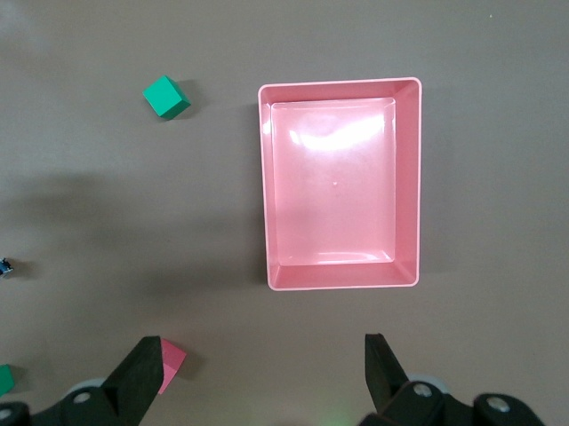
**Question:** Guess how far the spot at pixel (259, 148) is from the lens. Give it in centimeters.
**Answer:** Approximately 62.2 cm.

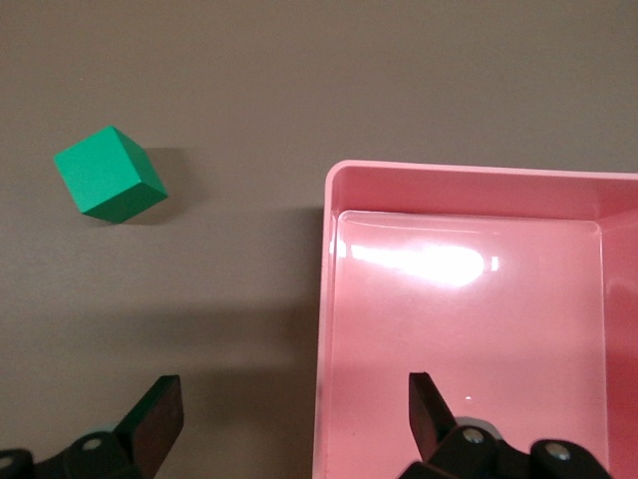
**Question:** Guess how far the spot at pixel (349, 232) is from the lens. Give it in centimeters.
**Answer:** Approximately 31.8 cm.

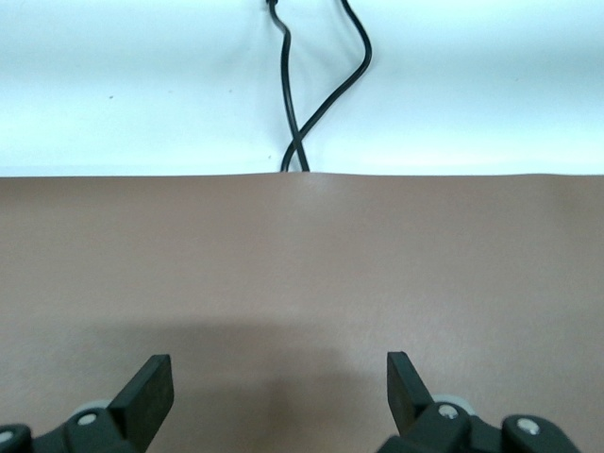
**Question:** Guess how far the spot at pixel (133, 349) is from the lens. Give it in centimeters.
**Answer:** Approximately 24.3 cm.

